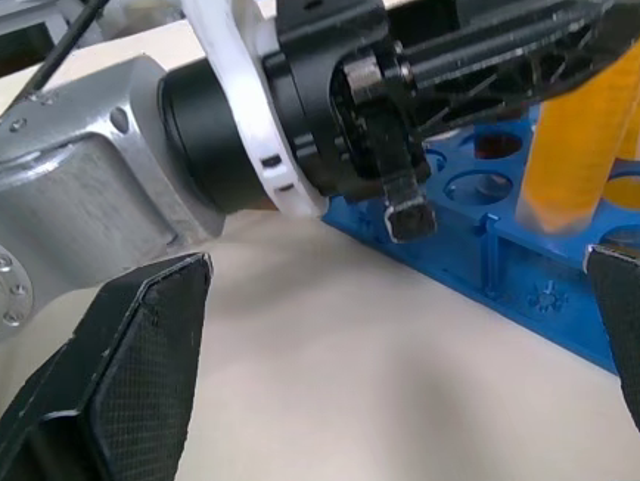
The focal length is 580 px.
From where the picture was taken, the spot at pixel (605, 205) is about 209 millimetres away.
From the lens, the spot at pixel (409, 80) is about 146 millimetres away.
Of the spot at pixel (595, 24) and the spot at pixel (99, 360), the shallower in depth is the spot at pixel (99, 360).
The spot at pixel (490, 412) has a depth from the camera of 197 millimetres.
Measured from the camera, the spot at pixel (322, 49) is 151 millimetres away.
From where the picture was taken, the spot at pixel (562, 328) is about 210 millimetres away.
The distance separating the spot at pixel (99, 360) and the spot at pixel (322, 49) is roughly 108 millimetres.
